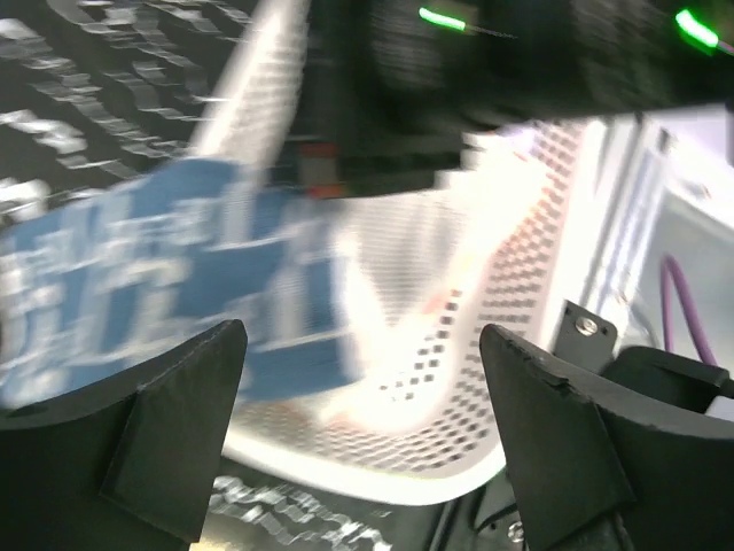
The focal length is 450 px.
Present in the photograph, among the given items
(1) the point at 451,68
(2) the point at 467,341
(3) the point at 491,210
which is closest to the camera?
(1) the point at 451,68

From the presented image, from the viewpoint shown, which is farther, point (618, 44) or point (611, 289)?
point (611, 289)

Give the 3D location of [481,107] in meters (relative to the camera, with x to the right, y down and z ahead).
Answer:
(0.032, -0.049, 0.126)

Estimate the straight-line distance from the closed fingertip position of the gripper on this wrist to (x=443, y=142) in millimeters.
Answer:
87

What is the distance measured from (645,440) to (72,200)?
1.196 ft

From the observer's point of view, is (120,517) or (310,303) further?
(310,303)

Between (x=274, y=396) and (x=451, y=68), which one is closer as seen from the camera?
(x=451, y=68)

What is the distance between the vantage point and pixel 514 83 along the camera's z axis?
11.4 cm

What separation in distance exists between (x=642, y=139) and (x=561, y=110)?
0.397 metres

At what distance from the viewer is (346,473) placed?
0.246 metres

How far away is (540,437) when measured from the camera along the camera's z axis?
0.327 feet

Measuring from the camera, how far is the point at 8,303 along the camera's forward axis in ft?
0.906

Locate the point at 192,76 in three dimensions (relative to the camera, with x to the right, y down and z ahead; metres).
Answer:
(-0.139, -0.160, 0.349)

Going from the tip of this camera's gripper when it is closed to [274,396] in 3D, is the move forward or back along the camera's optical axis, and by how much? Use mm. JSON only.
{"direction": "forward", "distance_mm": 49}

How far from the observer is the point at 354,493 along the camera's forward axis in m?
0.242

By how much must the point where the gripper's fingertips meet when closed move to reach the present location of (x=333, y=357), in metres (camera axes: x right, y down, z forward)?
(-0.014, 0.015, 0.049)

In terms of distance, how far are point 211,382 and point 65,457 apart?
0.056 metres

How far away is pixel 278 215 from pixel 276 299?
41 millimetres

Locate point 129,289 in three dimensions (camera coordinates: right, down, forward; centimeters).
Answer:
(-12.3, 0.5, 22.8)

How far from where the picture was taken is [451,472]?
257mm

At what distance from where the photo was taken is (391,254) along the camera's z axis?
30.7 cm

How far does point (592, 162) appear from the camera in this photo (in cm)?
31.6

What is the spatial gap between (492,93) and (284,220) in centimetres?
12.1

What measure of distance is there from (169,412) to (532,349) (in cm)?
8.9

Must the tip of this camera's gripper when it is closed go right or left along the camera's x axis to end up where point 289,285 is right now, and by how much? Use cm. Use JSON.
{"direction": "left", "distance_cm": 3.5}

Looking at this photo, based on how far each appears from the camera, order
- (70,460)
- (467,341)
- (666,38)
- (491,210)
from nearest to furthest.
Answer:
(70,460)
(666,38)
(491,210)
(467,341)

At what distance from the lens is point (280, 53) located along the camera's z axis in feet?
1.015
